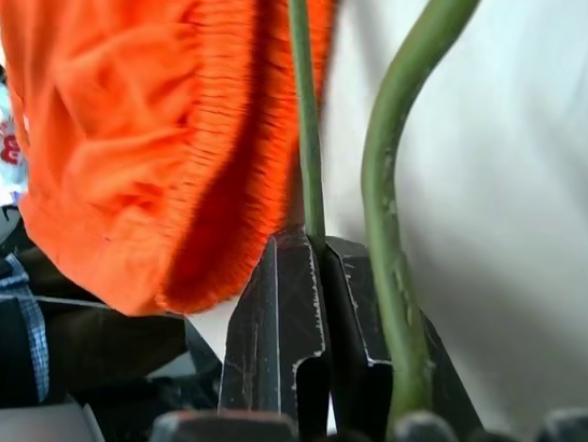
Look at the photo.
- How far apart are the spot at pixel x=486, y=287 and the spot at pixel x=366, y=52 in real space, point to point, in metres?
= 0.057
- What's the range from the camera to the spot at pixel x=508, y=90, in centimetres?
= 7.9
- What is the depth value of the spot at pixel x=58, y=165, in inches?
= 9.7
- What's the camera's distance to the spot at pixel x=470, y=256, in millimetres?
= 88
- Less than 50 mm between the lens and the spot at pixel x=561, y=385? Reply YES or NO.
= NO.
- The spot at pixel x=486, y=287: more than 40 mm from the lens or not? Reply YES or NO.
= YES.
